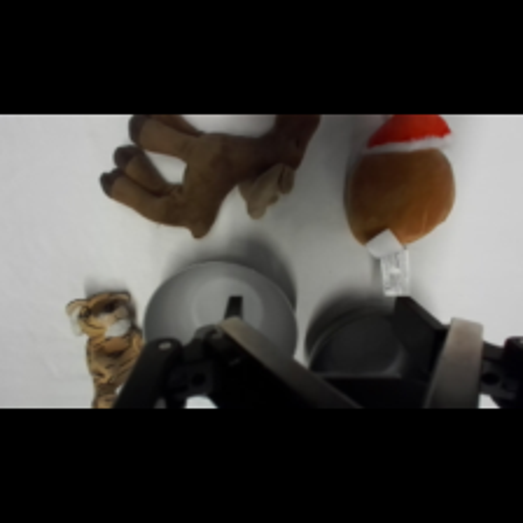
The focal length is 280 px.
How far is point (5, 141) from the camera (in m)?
0.318
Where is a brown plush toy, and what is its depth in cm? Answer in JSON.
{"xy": [265, 169], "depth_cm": 27.8}
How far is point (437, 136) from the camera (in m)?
0.259
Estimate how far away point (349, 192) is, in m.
0.296
